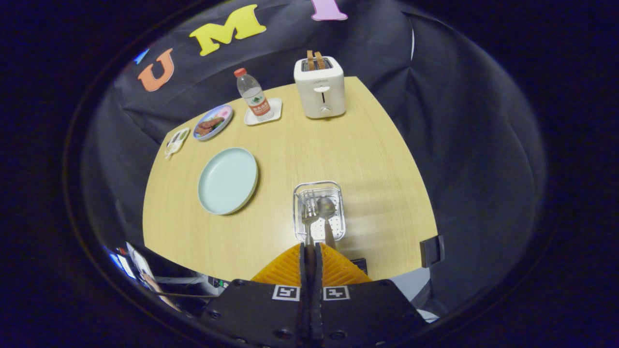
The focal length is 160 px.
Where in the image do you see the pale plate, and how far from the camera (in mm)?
[227,181], 388 mm

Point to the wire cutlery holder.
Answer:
(319,187)

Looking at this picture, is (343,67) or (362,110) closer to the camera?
(362,110)

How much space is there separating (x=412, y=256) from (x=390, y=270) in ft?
0.189

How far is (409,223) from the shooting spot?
10.48 inches

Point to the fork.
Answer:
[308,215]

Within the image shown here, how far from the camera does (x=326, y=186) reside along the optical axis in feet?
1.130

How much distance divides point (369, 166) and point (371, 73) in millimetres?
678

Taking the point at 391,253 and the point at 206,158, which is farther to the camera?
the point at 206,158

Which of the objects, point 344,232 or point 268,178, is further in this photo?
point 268,178

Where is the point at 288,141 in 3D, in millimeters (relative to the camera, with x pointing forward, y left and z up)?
(423, 70, 113)

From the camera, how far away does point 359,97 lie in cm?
47.1

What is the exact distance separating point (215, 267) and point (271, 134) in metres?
0.468

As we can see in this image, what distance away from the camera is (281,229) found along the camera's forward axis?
12.16 inches

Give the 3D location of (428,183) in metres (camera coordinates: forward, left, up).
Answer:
(0.854, -0.779, -0.050)

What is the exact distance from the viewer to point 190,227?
0.332 m

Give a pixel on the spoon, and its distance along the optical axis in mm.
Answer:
(327, 209), 283 mm

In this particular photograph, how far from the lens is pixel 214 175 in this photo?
40.0cm

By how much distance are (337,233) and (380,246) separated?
0.305 ft

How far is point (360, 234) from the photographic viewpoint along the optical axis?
0.907 ft

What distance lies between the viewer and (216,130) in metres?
0.477
